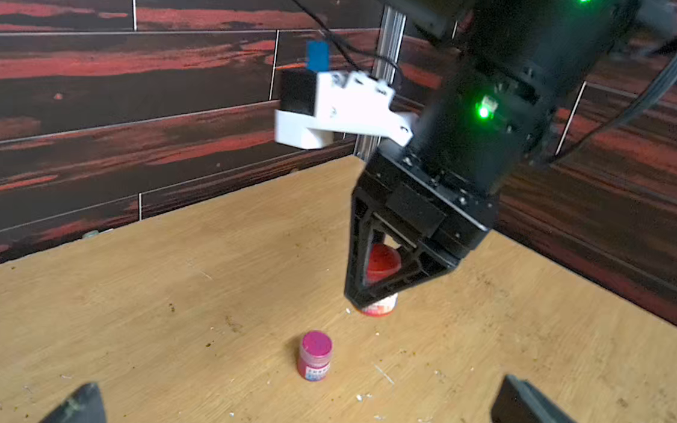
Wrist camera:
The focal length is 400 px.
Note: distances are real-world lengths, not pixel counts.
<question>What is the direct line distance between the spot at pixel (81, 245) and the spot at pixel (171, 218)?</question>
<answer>0.127 meters</answer>
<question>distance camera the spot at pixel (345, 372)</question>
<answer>0.441 meters</answer>
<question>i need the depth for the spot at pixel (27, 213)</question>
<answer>0.465 meters</answer>
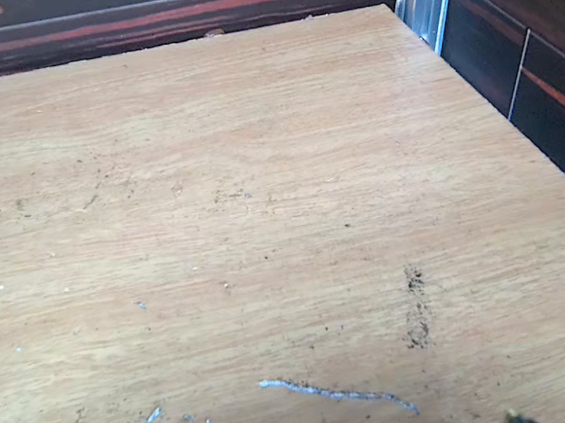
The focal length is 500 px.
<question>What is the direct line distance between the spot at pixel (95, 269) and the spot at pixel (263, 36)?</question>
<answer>0.264 meters</answer>
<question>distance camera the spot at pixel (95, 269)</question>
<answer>0.264 meters</answer>
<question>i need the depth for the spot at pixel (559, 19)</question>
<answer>0.337 meters</answer>
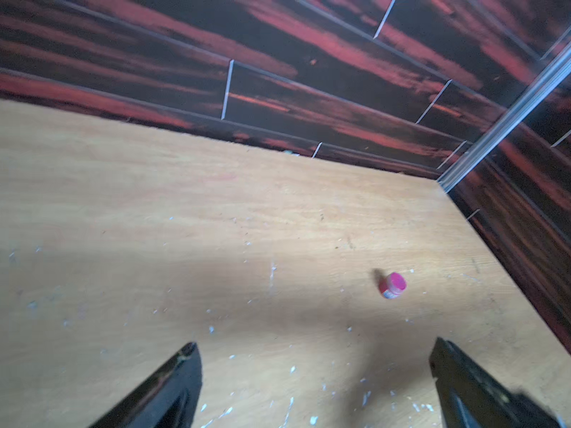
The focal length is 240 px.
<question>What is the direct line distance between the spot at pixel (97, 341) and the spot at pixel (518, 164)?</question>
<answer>0.917 meters</answer>
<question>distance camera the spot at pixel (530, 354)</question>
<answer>0.420 meters</answer>
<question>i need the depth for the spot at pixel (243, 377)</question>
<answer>0.268 meters</answer>
